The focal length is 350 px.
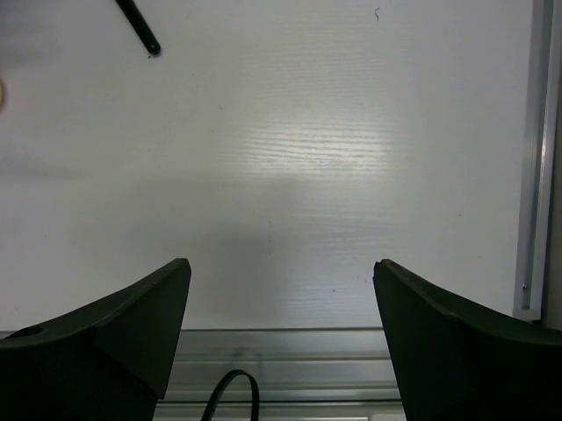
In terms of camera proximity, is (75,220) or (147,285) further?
(75,220)

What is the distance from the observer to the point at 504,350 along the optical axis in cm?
6.2

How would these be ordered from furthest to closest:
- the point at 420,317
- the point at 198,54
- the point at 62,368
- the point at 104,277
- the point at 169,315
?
the point at 104,277 > the point at 198,54 > the point at 169,315 > the point at 420,317 > the point at 62,368

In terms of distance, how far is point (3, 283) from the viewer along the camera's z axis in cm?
29.4

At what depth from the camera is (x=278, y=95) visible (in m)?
0.279

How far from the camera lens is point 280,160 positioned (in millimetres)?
285

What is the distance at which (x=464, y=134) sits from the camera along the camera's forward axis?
0.934 ft

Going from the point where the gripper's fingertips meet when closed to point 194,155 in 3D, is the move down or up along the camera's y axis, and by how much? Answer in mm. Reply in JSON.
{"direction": "up", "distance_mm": 70}

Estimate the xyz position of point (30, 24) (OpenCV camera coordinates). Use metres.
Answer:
(-0.203, -0.151, 0.270)

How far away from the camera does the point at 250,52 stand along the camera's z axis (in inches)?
10.81

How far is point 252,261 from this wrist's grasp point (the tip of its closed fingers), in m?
0.149

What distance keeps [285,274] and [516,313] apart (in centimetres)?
21.2

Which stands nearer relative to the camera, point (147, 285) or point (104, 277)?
point (147, 285)

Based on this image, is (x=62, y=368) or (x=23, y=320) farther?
(x=23, y=320)

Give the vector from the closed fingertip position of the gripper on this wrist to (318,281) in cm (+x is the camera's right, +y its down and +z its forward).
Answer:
(2.9, 3.6, 14.8)

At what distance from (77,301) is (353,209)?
0.250m

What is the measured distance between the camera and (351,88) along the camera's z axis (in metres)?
0.279

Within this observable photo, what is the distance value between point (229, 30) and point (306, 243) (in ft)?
0.600

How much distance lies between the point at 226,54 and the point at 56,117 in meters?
0.147

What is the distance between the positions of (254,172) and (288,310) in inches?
4.83

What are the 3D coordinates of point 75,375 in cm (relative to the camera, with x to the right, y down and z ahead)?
(-4.2, 3.2, 6.8)

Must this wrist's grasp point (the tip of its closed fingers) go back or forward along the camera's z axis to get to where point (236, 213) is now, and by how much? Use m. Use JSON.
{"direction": "forward", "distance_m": 0.140}

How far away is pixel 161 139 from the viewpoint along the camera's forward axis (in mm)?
281

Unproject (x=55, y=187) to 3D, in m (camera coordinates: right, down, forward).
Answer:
(-0.193, -0.023, 0.285)

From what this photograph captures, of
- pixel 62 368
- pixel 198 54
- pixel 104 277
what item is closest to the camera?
pixel 62 368

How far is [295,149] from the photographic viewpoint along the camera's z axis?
0.931 ft

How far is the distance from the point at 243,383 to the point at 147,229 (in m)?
0.161
